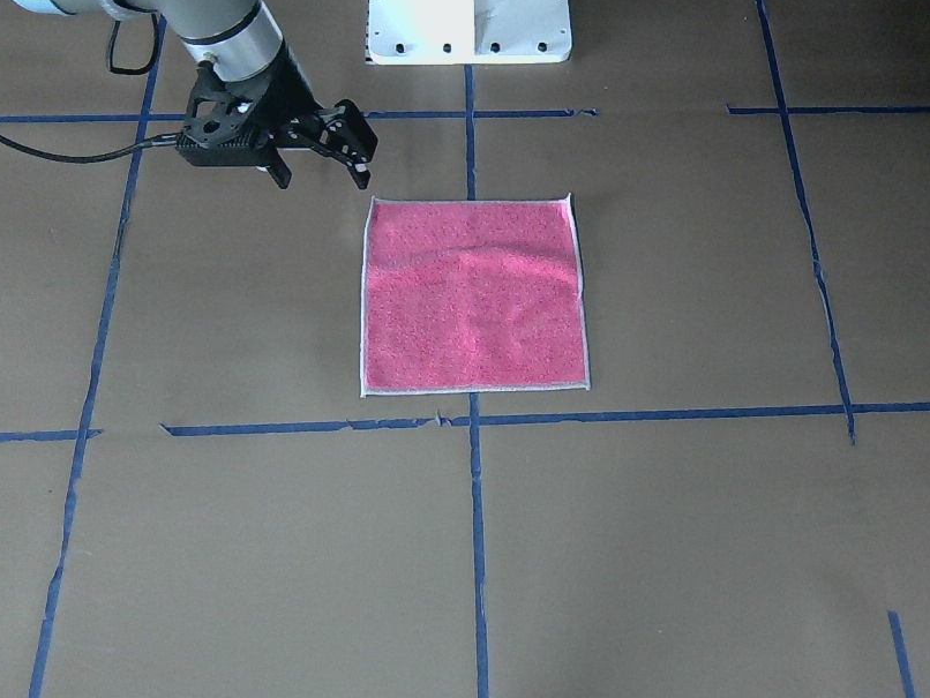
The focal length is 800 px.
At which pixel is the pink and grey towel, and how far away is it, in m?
(458, 295), 0.887 m
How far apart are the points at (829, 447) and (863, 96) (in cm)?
48.3
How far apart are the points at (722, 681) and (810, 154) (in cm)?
62.9
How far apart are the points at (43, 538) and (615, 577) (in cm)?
55.7
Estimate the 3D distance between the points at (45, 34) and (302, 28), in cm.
32.3
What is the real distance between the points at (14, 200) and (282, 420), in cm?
42.6
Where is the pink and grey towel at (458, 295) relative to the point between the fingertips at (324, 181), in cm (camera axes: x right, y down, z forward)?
13.7, 11.9, 4.6
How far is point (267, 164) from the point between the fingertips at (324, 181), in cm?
6.1
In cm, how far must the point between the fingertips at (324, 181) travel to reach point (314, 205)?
9.9
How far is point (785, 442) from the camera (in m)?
0.841
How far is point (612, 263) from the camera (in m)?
0.917
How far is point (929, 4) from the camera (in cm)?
111.4
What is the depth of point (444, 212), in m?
0.929
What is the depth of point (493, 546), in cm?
78.1
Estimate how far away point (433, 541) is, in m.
0.782
